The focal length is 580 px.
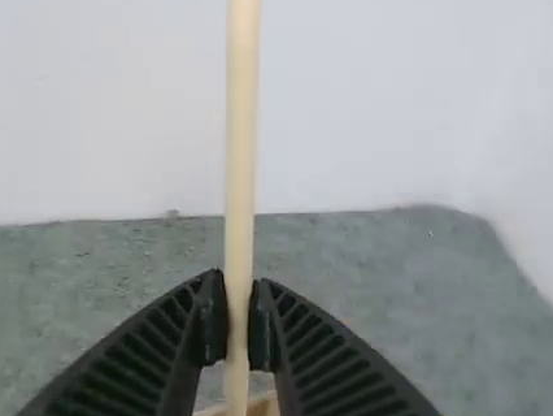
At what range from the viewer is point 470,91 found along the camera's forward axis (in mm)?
535

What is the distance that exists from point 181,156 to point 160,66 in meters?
0.08

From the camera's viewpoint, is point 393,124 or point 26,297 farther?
point 393,124

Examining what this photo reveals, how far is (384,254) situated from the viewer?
510 mm

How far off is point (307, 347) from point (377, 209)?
48.2 cm

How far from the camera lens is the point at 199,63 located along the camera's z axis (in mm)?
435

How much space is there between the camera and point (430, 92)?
20.55 inches

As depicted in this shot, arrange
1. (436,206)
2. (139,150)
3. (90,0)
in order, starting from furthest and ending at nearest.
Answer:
(436,206), (139,150), (90,0)

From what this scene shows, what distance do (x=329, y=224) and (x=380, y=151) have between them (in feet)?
0.29

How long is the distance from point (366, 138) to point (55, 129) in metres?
0.27

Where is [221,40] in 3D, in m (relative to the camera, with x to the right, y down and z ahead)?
(-0.041, -0.124, 0.428)

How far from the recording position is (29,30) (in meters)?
0.39

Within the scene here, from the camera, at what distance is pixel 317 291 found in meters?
0.46

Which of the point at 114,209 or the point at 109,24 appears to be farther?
the point at 114,209

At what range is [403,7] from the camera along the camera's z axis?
45.4cm

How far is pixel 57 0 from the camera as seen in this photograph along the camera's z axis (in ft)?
1.24

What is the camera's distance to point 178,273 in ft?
1.45

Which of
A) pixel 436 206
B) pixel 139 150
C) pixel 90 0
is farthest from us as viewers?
pixel 436 206

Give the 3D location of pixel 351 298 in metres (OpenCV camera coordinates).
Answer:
(0.058, 0.070, 0.460)

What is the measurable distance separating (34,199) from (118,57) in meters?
0.14

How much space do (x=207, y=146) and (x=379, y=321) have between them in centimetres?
19.6

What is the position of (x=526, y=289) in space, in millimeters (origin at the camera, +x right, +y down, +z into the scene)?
(218, 70, 517)

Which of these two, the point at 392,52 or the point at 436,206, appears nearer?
the point at 392,52
